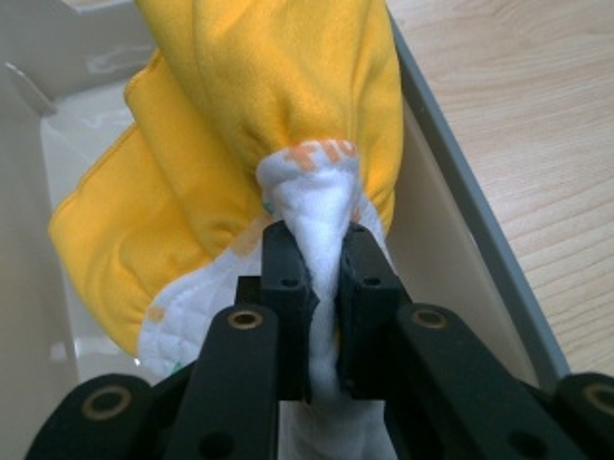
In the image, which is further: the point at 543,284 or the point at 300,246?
the point at 543,284

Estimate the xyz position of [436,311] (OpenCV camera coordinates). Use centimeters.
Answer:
(2.3, 1.5, 7.6)

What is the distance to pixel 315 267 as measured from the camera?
3.64 inches

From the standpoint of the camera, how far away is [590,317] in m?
0.235

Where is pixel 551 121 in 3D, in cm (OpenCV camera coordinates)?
(15.2, -6.8, 27.3)

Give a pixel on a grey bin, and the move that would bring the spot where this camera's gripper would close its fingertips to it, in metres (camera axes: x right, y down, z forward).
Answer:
(480, 213), offset (0.061, -0.013, 0.037)

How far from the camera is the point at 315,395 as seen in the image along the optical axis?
89 millimetres

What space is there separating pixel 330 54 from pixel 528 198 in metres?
0.193

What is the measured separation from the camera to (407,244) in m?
0.200

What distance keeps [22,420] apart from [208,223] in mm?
107

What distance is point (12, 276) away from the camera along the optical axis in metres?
0.173

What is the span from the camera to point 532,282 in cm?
23.9

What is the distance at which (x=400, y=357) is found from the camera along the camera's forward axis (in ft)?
0.239

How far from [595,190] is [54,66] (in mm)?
324

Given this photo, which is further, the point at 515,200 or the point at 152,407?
the point at 515,200

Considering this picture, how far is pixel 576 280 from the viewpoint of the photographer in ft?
0.792

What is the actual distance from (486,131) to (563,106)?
0.180 ft
